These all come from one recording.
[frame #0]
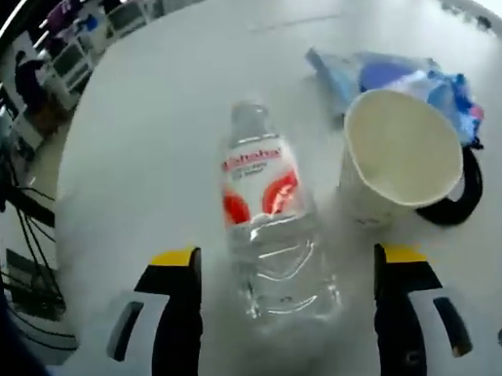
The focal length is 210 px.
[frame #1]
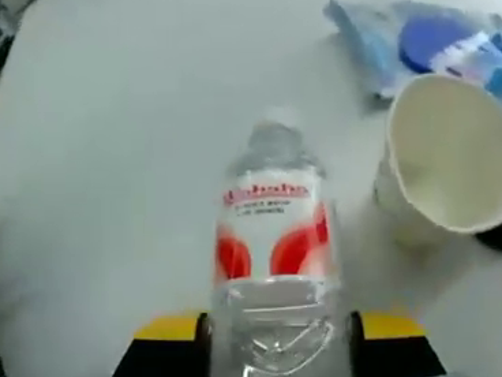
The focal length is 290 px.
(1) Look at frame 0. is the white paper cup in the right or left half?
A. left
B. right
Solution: B. right
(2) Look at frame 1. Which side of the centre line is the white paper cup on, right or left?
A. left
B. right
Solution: B. right
